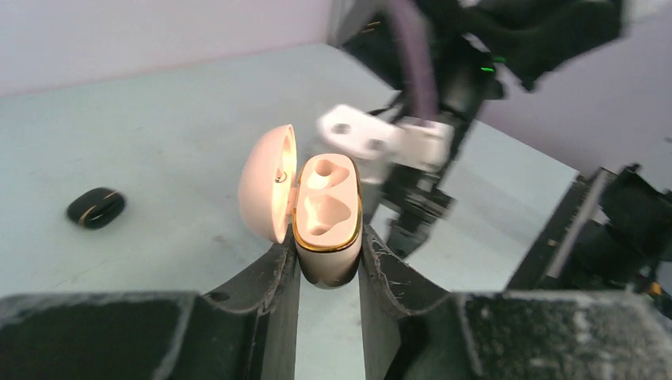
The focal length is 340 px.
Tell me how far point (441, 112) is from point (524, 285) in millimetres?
302

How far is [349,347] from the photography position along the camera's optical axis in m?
0.321

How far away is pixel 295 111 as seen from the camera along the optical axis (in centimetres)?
63.4

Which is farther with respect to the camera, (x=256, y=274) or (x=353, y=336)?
(x=353, y=336)

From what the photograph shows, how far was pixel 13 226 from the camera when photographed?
356 millimetres

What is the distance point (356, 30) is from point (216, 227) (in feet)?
0.938

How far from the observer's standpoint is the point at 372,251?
0.110 metres

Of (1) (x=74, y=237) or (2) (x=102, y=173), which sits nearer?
(1) (x=74, y=237)

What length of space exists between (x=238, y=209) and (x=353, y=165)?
12.90 inches

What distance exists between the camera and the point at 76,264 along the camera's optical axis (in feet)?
1.101

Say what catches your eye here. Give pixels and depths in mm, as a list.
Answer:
- open charging case (325, 198): 114 mm

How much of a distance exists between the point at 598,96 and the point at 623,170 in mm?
318

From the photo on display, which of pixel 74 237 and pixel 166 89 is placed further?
pixel 166 89

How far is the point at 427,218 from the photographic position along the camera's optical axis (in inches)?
8.10

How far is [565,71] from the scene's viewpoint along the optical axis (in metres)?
0.635

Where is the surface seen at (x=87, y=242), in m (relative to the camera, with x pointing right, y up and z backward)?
(-0.264, -0.055, -0.355)

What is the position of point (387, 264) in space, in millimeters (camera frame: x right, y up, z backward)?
(14, -21, -99)

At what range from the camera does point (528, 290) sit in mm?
416
